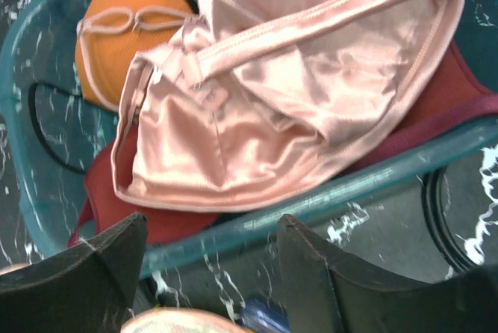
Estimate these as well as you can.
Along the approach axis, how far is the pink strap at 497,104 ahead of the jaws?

About 2.0 inches

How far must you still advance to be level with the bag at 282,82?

About 3.6 inches

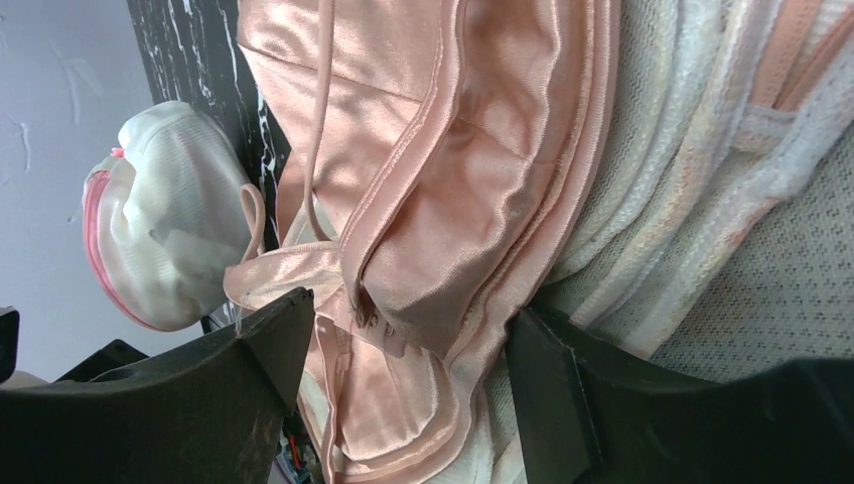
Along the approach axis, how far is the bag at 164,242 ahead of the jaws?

About 4.2 inches

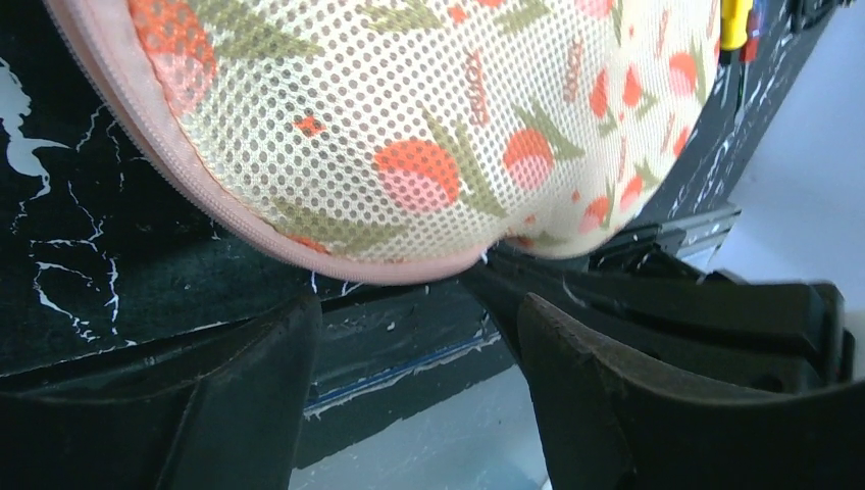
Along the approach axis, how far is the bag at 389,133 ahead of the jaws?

About 0.7 inches

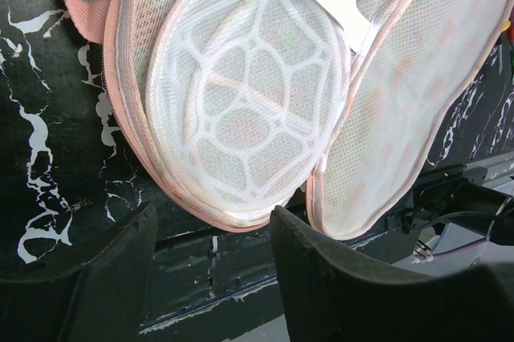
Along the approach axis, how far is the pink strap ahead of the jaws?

About 2.4 inches

